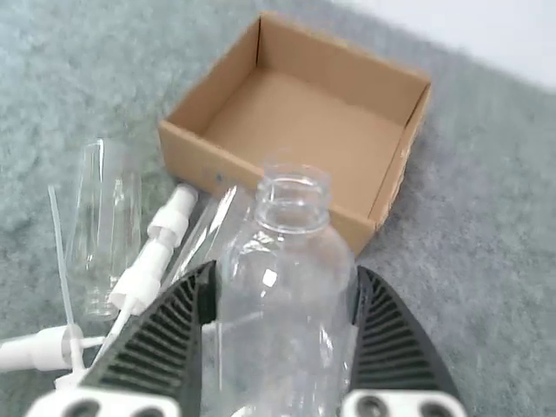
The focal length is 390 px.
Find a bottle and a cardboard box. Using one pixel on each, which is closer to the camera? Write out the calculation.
Bottle: at (284, 330), depth ≈ 12.1 cm
Cardboard box: at (304, 93), depth ≈ 37.6 cm
Depths: 12.1 < 37.6
Answer: bottle
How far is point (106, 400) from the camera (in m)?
0.075
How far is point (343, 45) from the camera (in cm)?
33.8
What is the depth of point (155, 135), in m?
0.329
